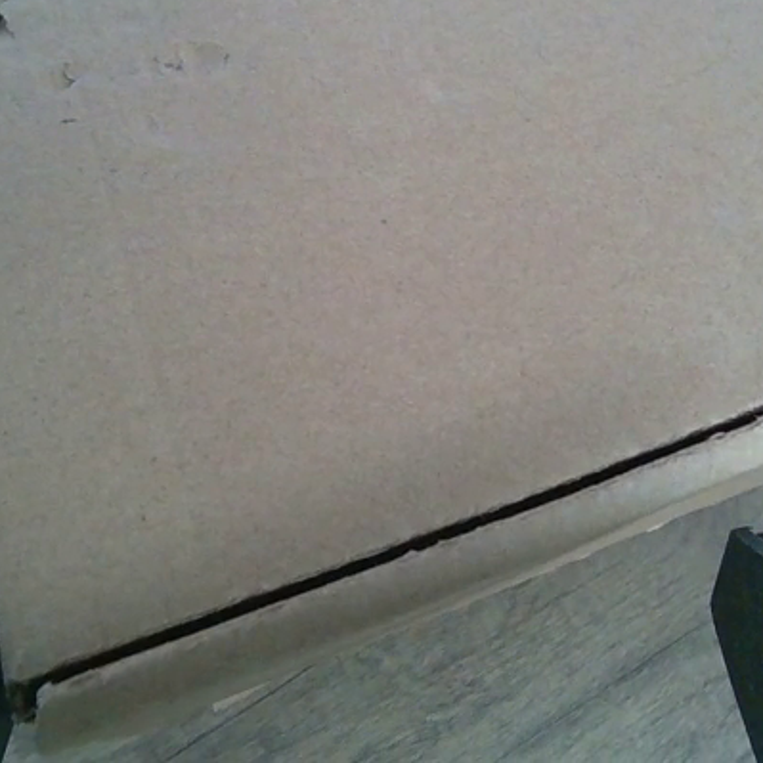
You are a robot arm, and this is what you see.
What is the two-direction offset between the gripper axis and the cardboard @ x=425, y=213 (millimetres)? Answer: It's 7 millimetres right and 40 millimetres up.
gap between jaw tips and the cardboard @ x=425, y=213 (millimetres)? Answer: About 49 millimetres straight-line.
